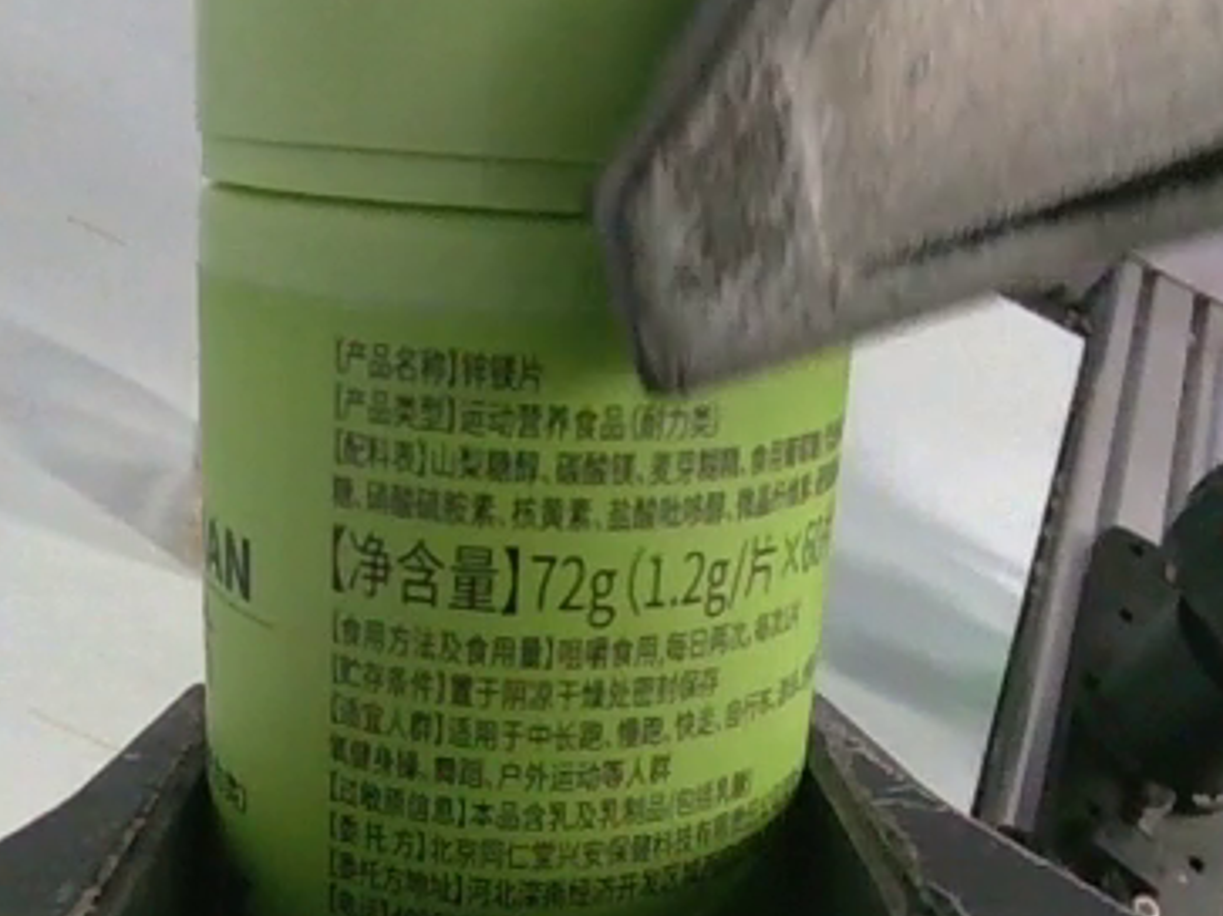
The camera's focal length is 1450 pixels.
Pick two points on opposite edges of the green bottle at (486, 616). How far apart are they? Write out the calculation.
True span: about 4.6 cm
Edge pixels: (207, 616), (820, 616)
Span in pixels = 820 - 207 = 613 px
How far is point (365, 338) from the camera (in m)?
0.092
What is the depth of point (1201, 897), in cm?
49.6
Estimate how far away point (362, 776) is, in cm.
10.1
